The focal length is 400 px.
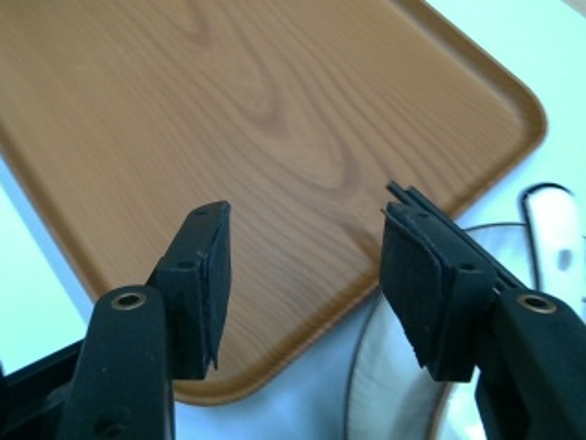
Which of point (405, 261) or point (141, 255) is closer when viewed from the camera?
point (405, 261)

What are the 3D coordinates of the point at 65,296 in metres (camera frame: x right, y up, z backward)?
(-0.093, -0.031, -0.157)

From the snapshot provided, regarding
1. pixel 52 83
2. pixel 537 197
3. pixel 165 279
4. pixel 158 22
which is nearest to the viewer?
pixel 165 279

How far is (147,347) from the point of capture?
5.8 centimetres

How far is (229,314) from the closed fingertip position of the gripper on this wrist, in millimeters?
70

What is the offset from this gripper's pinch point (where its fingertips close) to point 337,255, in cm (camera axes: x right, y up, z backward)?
(1.8, -1.0, -7.5)

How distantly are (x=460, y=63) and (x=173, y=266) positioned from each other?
0.838 feet

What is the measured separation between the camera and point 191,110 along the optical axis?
0.678 feet

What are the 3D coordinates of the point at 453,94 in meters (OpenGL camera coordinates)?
(0.098, 0.077, -0.250)

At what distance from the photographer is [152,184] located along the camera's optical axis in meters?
0.185

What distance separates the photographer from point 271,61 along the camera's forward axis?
0.764 feet

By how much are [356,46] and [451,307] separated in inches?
8.55

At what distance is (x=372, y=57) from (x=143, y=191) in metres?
0.163

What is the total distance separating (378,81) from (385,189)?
76mm

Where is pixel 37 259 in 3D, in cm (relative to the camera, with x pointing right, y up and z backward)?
(-10.7, -1.7, -16.1)

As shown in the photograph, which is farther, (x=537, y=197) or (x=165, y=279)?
(x=537, y=197)

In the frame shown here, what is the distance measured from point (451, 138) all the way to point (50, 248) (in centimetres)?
21.5

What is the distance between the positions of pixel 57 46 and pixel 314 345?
0.671 feet

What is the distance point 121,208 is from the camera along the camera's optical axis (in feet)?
0.581

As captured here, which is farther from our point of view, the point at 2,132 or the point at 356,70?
the point at 356,70

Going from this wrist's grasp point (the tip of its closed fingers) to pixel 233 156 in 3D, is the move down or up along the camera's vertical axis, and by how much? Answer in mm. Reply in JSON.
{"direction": "up", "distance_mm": 38}

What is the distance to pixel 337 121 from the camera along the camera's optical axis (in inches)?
8.77

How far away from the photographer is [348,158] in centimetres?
21.3

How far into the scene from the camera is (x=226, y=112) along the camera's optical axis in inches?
8.29

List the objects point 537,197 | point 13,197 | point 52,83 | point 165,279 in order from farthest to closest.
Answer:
point 52,83
point 13,197
point 537,197
point 165,279

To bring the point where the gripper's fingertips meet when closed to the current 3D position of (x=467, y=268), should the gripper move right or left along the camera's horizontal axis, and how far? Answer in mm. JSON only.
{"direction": "right", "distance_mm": 30}

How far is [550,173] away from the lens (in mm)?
240
